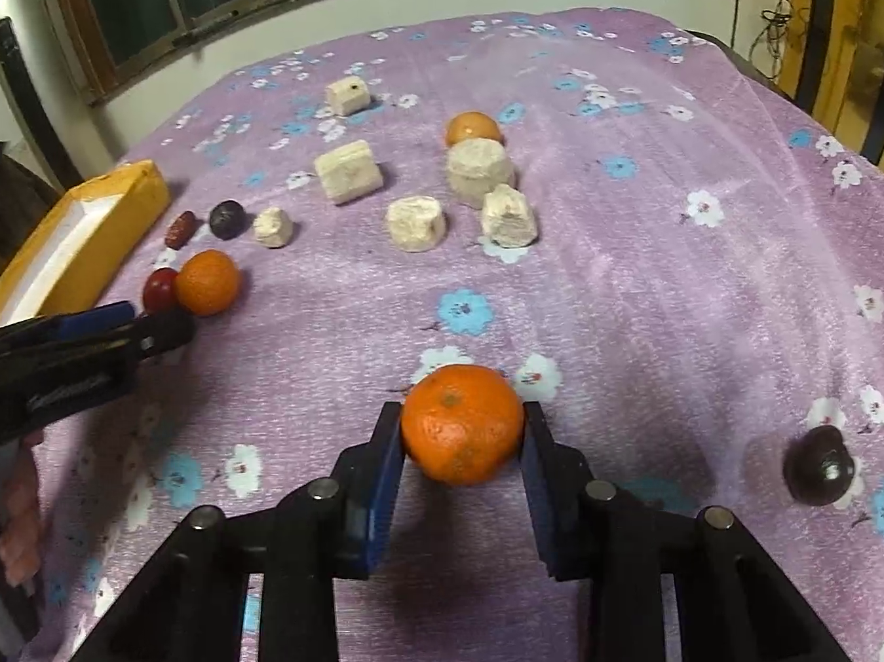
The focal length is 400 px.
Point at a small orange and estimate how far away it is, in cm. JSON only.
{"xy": [461, 418], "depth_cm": 9.6}
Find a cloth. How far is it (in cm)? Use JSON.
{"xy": [723, 285], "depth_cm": 14.4}
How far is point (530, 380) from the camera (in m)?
0.14
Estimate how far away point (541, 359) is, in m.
0.14
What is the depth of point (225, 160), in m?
0.30
